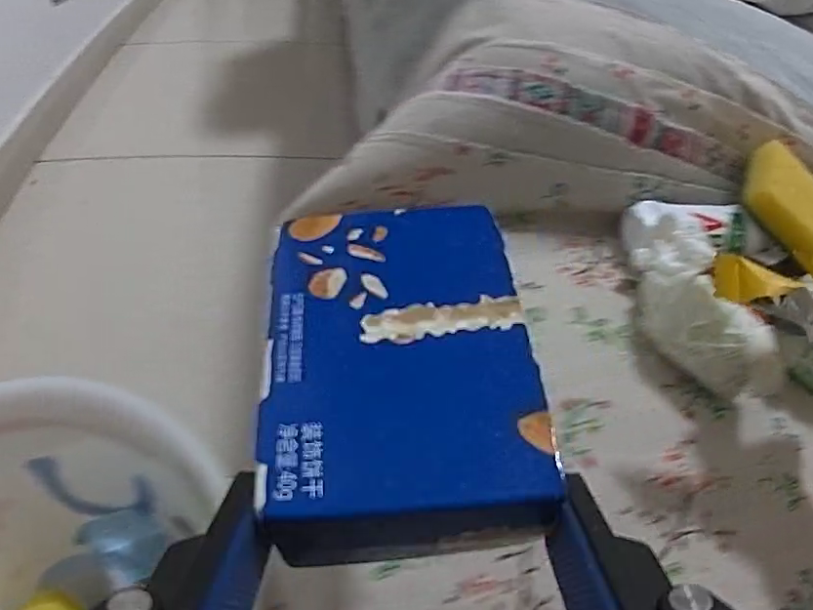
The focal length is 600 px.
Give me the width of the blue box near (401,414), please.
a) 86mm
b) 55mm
b) 55mm
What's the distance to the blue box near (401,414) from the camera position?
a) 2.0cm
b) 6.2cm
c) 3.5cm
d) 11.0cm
d) 11.0cm
